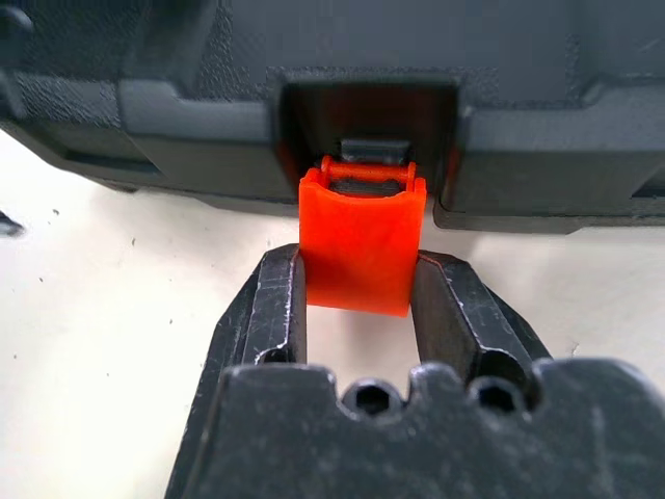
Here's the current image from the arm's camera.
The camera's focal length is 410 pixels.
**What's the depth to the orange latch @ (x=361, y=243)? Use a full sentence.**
From where the picture was taken, the orange latch @ (x=361, y=243) is about 91 millimetres away.

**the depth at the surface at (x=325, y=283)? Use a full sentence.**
The surface at (x=325, y=283) appears at a camera distance of 99 millimetres.

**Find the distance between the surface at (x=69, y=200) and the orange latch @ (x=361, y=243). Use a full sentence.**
Between the surface at (x=69, y=200) and the orange latch @ (x=361, y=243), the distance is 126 millimetres.

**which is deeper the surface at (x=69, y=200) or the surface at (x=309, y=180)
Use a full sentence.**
In terms of distance to the camera, between the surface at (x=69, y=200) and the surface at (x=309, y=180) the larger belongs to the surface at (x=69, y=200).

